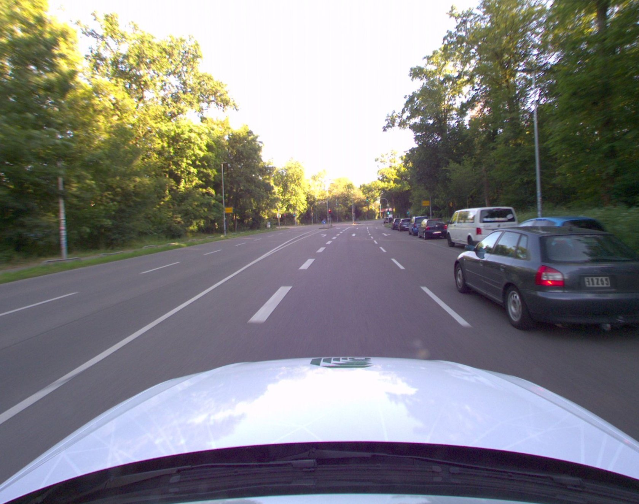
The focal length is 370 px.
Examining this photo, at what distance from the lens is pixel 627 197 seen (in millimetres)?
14612

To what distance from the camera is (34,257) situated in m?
18.2

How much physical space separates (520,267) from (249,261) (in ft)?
34.9

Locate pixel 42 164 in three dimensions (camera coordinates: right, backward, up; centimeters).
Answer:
(-1108, -1507, 351)

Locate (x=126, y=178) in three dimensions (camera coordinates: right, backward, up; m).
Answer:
(-11.70, -22.80, 4.50)

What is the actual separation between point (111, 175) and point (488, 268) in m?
23.2

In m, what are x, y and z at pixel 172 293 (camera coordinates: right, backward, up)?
(-3.15, -8.26, -0.85)

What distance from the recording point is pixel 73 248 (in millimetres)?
22220

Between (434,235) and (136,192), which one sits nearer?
(136,192)

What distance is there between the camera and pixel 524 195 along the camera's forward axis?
2758cm

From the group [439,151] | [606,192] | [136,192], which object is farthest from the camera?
[439,151]

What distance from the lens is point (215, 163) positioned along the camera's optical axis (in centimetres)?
3835

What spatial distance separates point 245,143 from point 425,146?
22.7 meters

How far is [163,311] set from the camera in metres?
6.61

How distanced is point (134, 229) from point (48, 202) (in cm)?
658

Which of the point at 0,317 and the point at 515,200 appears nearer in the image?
the point at 0,317

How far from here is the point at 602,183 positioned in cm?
1772

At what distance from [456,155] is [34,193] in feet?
122

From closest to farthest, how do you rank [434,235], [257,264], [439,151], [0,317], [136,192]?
[0,317] → [257,264] → [136,192] → [434,235] → [439,151]

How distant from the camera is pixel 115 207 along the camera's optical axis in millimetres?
21410

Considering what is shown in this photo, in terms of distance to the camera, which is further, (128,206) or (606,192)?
(128,206)

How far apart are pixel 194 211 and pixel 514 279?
33.9 metres

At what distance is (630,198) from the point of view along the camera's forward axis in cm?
1471
